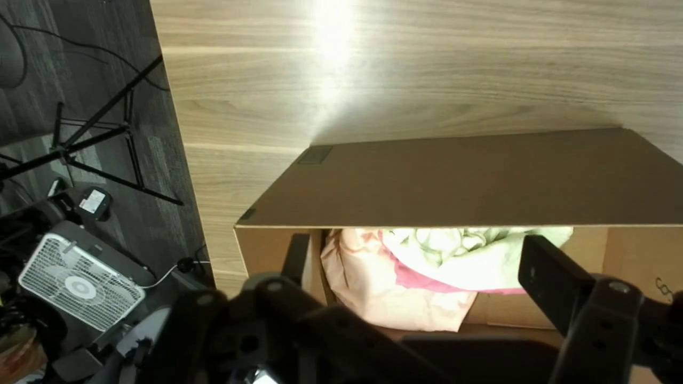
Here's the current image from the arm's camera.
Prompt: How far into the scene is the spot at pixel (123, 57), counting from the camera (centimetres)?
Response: 150.6 cm

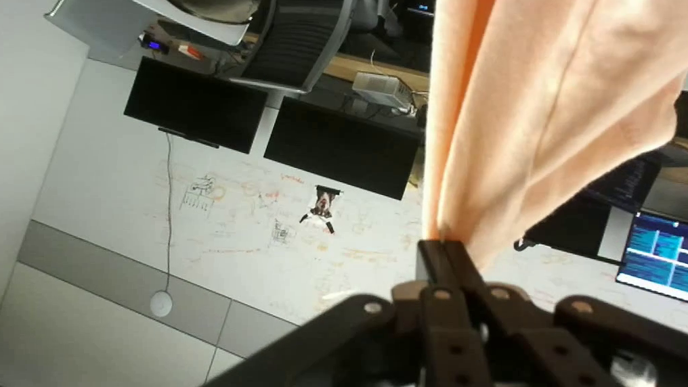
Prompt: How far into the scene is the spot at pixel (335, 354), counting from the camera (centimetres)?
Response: 10.2 cm

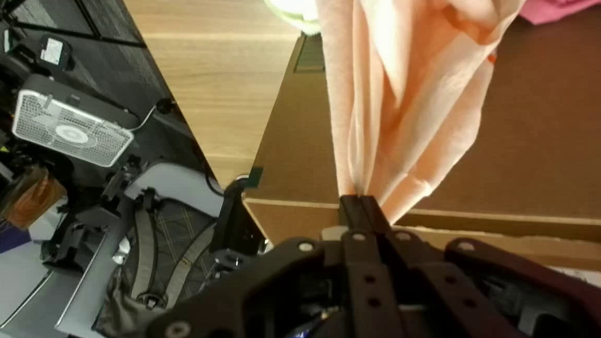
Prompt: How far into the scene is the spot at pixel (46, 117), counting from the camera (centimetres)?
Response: 185.5 cm

